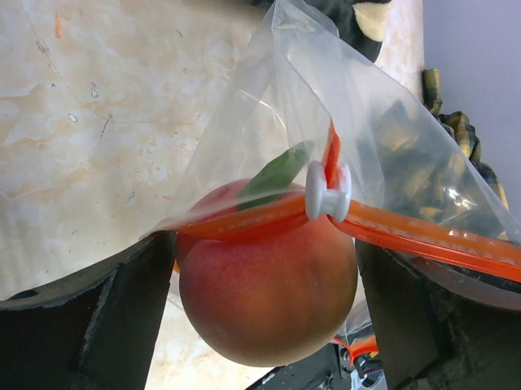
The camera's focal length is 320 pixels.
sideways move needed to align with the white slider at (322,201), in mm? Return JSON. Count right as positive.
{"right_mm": 17}
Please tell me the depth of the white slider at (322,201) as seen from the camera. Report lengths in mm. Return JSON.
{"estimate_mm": 99}
